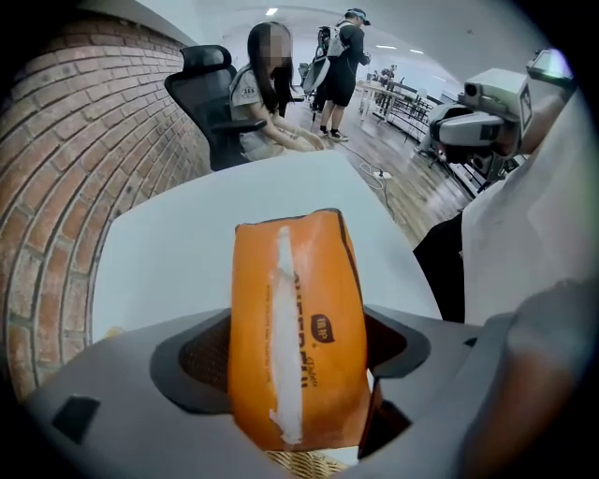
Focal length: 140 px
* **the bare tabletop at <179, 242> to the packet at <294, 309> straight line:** 20.3 centimetres.
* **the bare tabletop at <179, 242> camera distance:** 17.1 centimetres.
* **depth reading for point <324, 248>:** 8.9 centimetres.
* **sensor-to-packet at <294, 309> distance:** 6.6 centimetres.
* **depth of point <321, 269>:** 8.1 centimetres.
